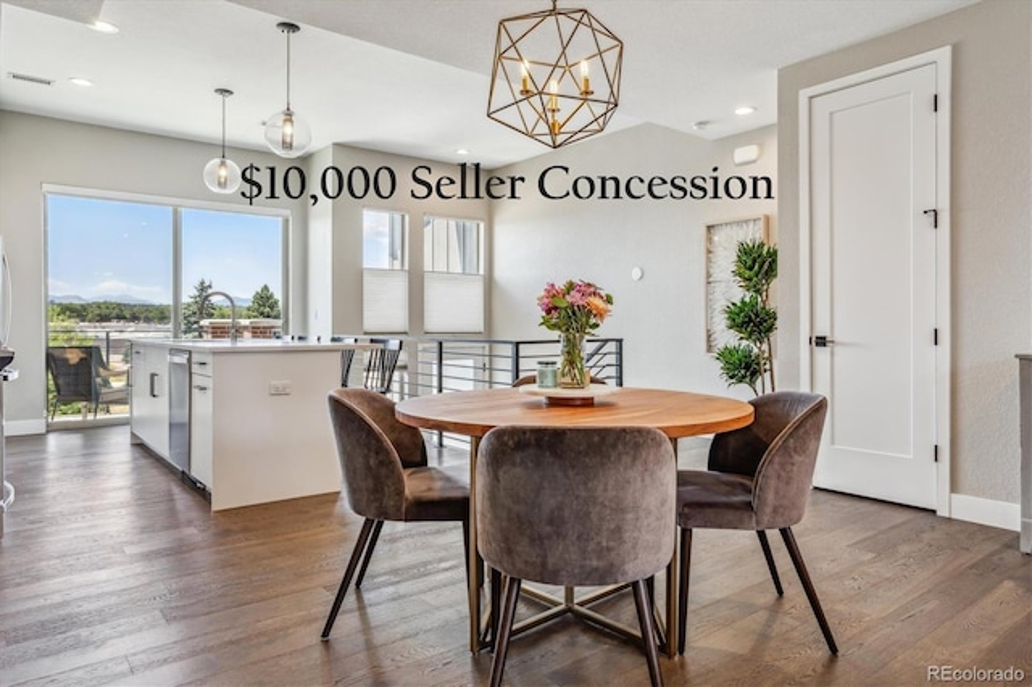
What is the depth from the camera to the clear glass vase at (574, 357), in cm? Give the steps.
Opposite edges: (574, 333), (574, 388)
Real size across the view: about 19.5 cm
Size in pixels = 388 - 333 = 55 px
Focal length: about 660 px
Distance from the camera = focal length * real size / size in pixels = 660 * 19.5 / 55 = 234.0 cm
